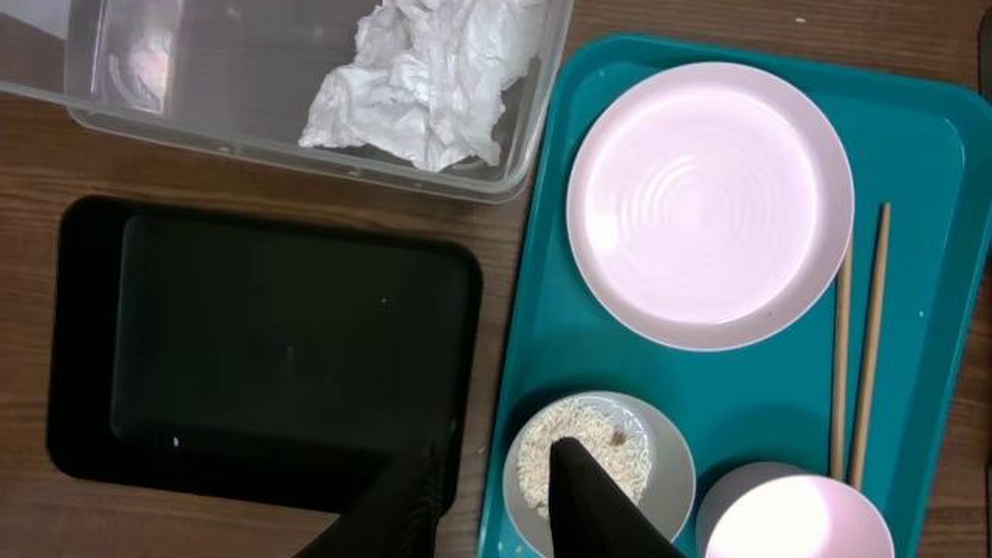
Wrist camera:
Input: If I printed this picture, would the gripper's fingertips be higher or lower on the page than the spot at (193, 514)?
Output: In the picture, the gripper's fingertips appear higher than the spot at (193, 514).
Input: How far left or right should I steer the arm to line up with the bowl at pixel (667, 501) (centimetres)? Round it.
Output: Maybe 11 centimetres right.
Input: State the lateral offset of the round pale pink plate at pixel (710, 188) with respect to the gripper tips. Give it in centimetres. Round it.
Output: Something like 14 centimetres right.
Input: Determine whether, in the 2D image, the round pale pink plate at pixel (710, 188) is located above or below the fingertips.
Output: The round pale pink plate at pixel (710, 188) appears above the fingertips in the 2D image.
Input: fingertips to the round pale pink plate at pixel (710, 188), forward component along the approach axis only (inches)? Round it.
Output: That'd be 10 inches.
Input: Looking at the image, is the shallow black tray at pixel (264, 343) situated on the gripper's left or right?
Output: Left for the shallow black tray at pixel (264, 343).
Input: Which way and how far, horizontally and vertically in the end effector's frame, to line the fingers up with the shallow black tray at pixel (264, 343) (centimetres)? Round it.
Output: You'd move 16 centimetres left and 12 centimetres down.
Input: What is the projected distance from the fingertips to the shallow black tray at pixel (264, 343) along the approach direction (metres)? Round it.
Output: 0.23 metres forward.
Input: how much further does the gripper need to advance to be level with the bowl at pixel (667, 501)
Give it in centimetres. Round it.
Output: 16 centimetres.
